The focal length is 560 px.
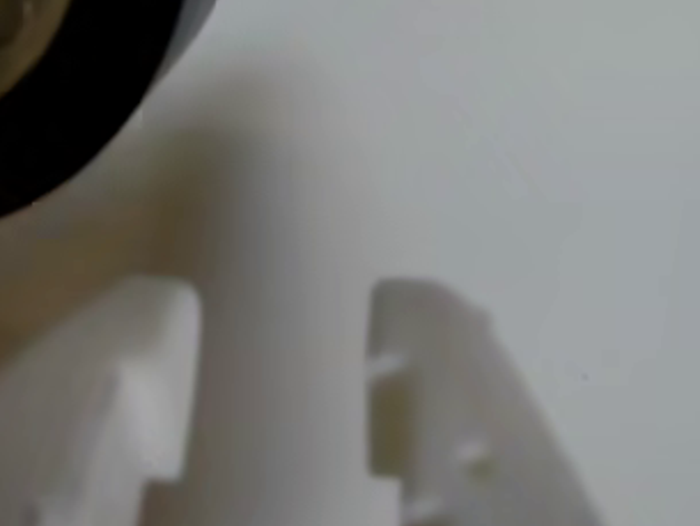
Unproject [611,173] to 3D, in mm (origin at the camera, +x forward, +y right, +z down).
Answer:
(119, 51, -18)

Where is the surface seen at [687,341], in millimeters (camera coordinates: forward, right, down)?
(132, 69, 15)

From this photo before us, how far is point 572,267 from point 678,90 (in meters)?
0.04

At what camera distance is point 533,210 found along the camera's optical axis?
0.393 feet

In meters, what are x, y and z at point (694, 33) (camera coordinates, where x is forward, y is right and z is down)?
(0.110, 0.065, -0.044)

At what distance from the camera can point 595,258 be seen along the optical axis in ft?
0.41

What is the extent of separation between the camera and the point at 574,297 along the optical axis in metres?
0.13

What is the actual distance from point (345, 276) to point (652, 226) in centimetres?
6.2

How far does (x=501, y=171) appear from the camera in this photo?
0.382 feet

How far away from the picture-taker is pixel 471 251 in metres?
0.12

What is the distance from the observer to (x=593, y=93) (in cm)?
11.3

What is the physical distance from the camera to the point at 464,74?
0.11 metres

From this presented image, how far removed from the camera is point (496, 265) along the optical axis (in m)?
0.12

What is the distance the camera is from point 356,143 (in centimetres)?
11.2
